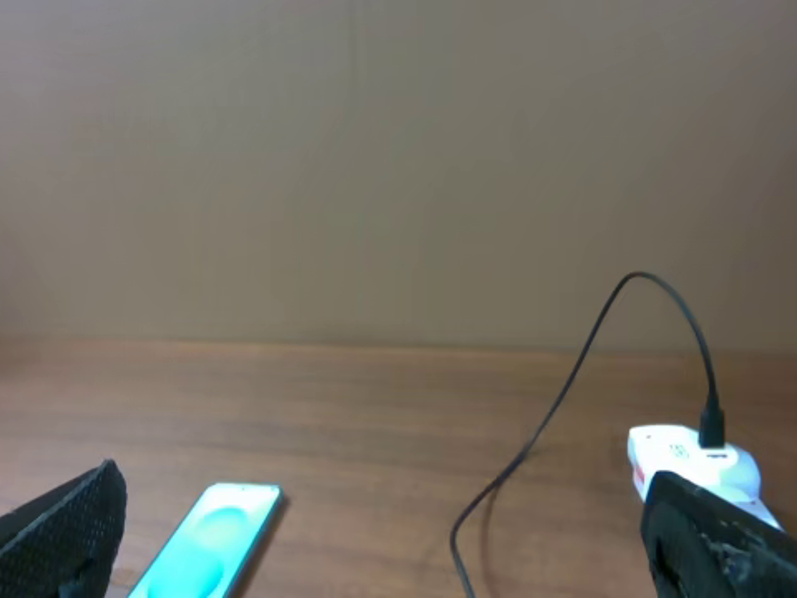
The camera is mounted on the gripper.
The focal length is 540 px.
In which direction and by how much should the end effector translate sideways to align with the phone? 0.129 m to the left
How far is the phone beyond where the jaws currently end, along the gripper axis? around 0.188 m
up/down in my cam frame to face the phone down
